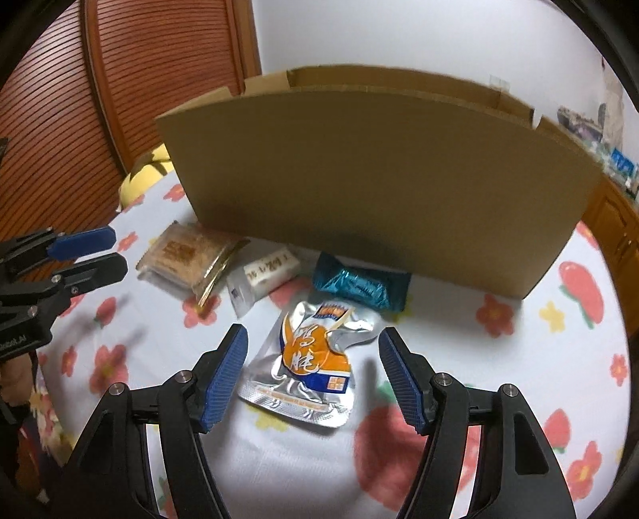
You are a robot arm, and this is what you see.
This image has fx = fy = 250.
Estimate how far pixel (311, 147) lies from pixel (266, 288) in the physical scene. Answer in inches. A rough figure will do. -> ~4 inches
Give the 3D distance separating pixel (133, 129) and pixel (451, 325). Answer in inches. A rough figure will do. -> ~37 inches
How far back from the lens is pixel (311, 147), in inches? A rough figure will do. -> ~5 inches
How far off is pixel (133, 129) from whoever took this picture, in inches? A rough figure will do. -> ~22 inches
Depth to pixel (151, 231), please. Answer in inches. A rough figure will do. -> ~10 inches
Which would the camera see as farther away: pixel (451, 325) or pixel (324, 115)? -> pixel (451, 325)
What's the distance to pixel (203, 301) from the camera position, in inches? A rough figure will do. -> ~6 inches
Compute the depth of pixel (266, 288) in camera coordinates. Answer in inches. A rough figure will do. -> ~6 inches
